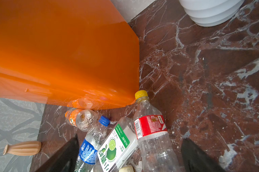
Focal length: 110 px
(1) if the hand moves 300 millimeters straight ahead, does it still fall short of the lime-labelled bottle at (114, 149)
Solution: No.
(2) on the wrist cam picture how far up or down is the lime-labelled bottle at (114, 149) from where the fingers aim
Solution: Down: 167 millimeters.
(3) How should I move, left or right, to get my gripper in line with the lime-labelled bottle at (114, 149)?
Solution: Left.
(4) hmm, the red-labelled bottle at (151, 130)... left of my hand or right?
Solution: Right.
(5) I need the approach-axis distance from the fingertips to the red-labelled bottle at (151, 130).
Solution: 83 millimeters.
